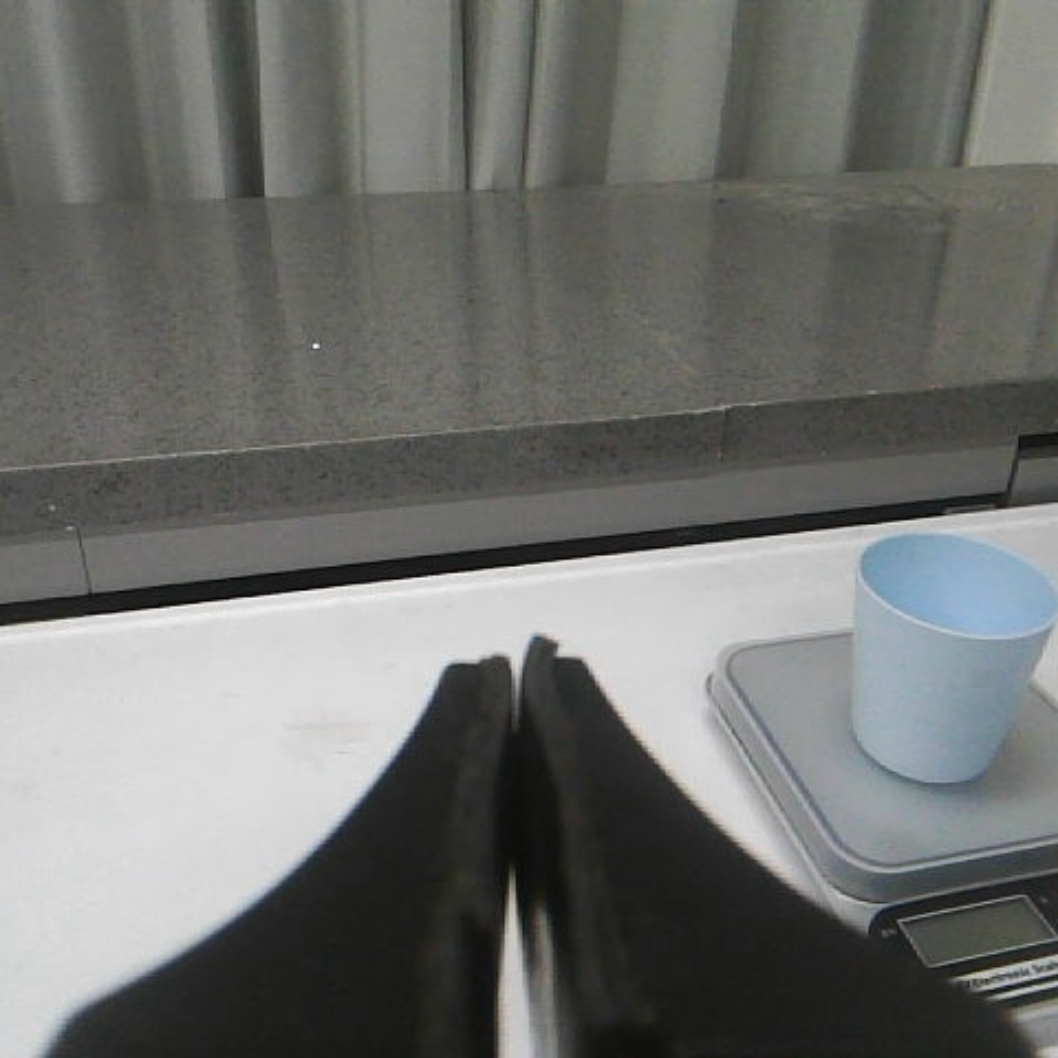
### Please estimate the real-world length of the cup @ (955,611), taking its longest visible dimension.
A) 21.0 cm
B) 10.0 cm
B)

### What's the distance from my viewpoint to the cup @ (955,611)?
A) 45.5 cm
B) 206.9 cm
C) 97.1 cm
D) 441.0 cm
A)

